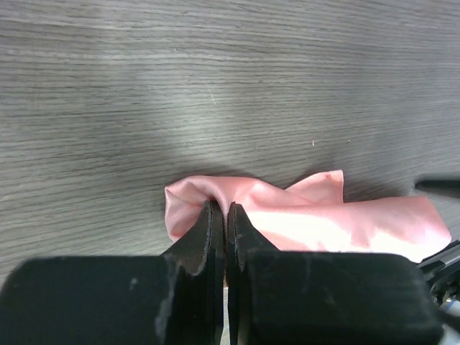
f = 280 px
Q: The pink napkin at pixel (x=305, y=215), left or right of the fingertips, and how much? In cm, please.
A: Right: 5.0 centimeters
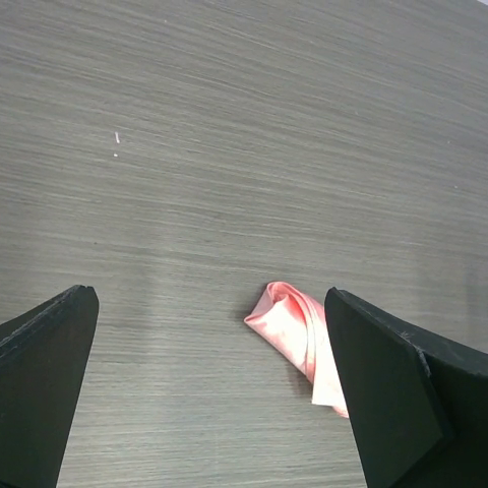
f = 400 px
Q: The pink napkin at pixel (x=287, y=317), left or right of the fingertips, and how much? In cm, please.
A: Right: 6.6 centimeters
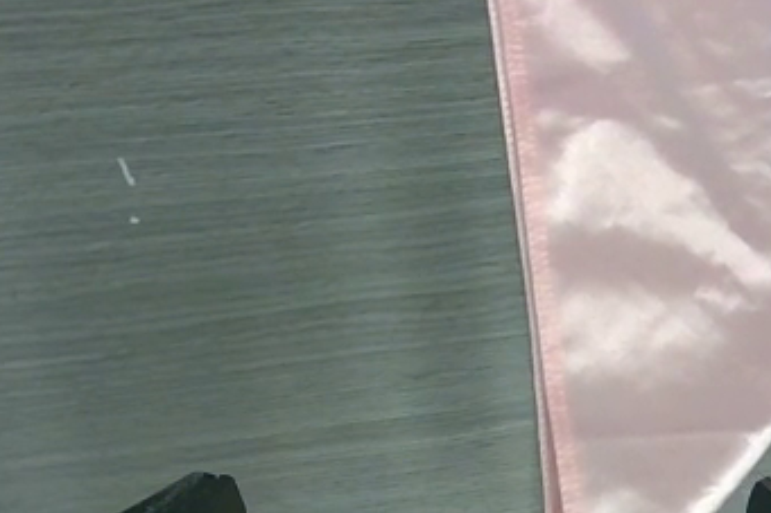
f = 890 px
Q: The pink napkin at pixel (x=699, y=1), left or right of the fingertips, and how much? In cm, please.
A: Right: 8.0 centimeters
